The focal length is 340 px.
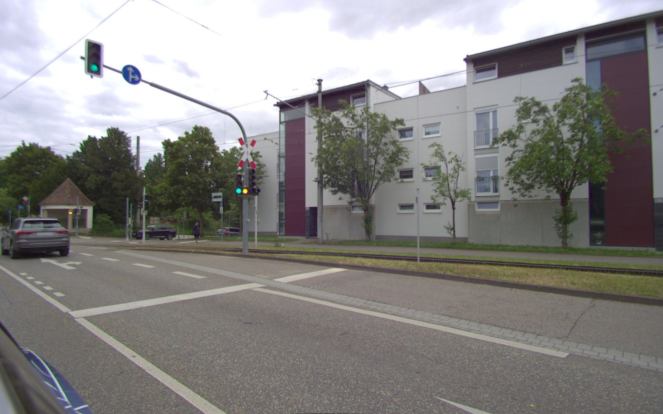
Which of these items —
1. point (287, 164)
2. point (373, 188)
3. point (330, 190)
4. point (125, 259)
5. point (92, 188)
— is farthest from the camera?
point (92, 188)

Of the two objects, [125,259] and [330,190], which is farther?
[330,190]

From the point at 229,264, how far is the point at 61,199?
118 ft

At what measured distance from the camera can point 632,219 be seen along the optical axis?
16.5 metres

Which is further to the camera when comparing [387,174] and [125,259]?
[387,174]

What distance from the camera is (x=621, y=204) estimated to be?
1673 centimetres

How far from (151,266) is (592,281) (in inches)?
473

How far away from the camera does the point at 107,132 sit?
40.1m

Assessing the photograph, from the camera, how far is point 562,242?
17.8 metres

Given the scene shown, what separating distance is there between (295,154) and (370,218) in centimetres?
902

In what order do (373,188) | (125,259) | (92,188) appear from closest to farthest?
(125,259)
(373,188)
(92,188)

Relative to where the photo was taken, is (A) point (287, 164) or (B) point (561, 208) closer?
(B) point (561, 208)

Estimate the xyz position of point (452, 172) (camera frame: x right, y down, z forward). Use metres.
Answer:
(7.86, -2.03, 21.51)

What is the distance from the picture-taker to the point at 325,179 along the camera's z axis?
72.2 ft

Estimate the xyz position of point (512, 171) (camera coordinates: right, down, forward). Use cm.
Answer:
(1042, -186, 1928)

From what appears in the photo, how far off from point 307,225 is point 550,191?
16.2 m

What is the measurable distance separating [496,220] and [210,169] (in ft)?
78.8

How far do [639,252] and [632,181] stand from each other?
12.8ft

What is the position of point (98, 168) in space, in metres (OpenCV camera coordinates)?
(-25.59, -4.07, 38.66)

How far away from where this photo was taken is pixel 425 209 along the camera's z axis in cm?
2247

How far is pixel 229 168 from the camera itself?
30210 mm

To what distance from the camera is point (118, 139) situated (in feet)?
134

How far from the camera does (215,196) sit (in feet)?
95.6
